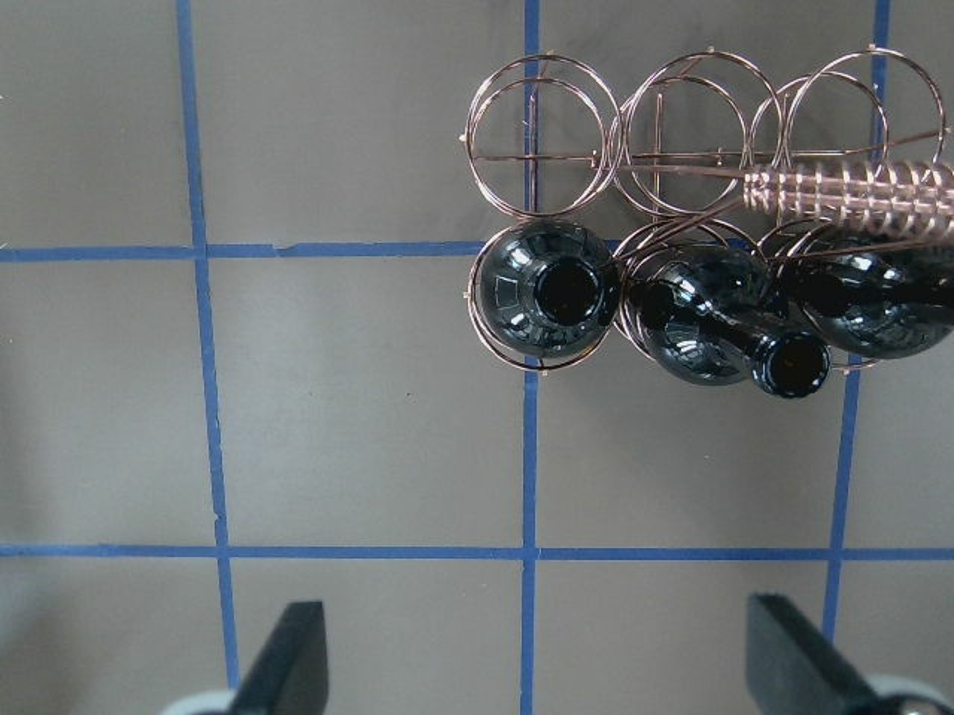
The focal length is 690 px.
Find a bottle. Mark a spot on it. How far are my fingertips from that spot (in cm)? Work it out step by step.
Where the fingertips would meet: pixel (532, 612), depth ≈ 16.0 cm
Bottle: pixel (704, 312), depth ≈ 32.0 cm
Ahead = object depth - fingertip depth = 32.0 - 16.0 = 16.0 cm
Right of the fingertips ≈ 9.1 cm
Down from the fingertips ≈ -7.9 cm
Straight-line distance = √(ahead² + right² + down²) = √(16.0² + 9.1² + (-7.9)²) = 20.0 cm
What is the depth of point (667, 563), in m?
0.545
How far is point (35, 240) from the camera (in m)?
0.513
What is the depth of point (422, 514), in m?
0.544
